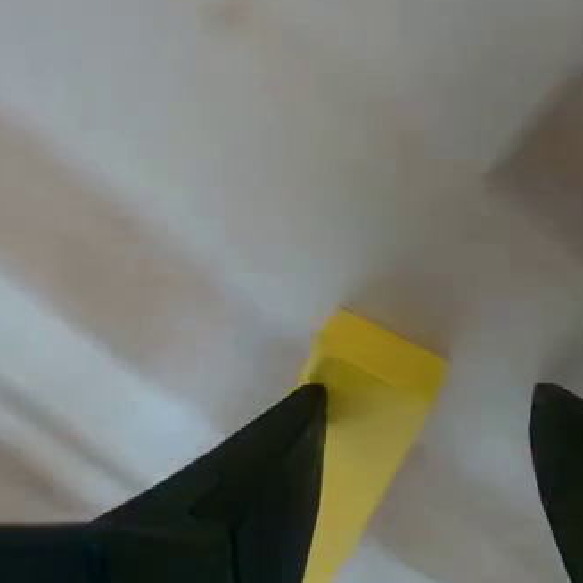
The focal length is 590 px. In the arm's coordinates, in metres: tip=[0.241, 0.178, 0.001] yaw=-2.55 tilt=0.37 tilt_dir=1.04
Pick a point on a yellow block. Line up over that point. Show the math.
Yellow block: pixel (371, 402)
Going straight down, the gripper lands at: (432, 410)
Gap right in the image ≈ -0.011 m
Gap up in the image ≈ 0.002 m
Image right, in the arm's axes = (cos(yaw), sin(yaw)) = (cos(-2.55), sin(-2.55)) = (-0.830, -0.558)
Image up, in the arm's axes = (-sin(yaw), cos(yaw)) = (0.558, -0.830)
Move = gap right · image right + gap up · image up = -0.011 · (-0.830, -0.558) + 0.002 · (0.558, -0.830) = (0.010, 0.004) m
Target = tip + move = (0.241, 0.178) + (0.010, 0.004) = (0.251, 0.182) m
Length of the move = √(0.010² + 0.004²) = 0.011 m
Lined up to begin with (within 0.02 m)? 0.011 < 0.02, so yes
